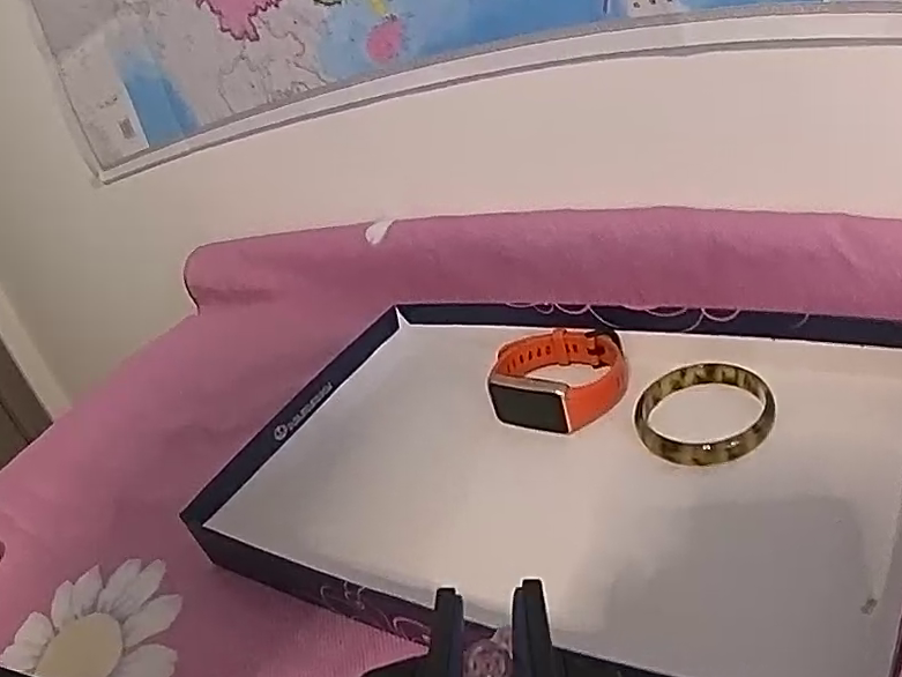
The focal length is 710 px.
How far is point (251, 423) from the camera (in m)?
0.430
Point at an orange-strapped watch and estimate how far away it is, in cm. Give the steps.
Pixel: (538, 403)
Opposite edges: (489, 380), (626, 380)
Apparent span = 626 - 489 = 137 px
Physical span ≈ 6.4 cm
Depth = focal length * physical span / apparent span = 710 * 6.4 / 137 = 33.2 cm
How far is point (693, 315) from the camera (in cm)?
31.9
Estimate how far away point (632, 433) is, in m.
0.309
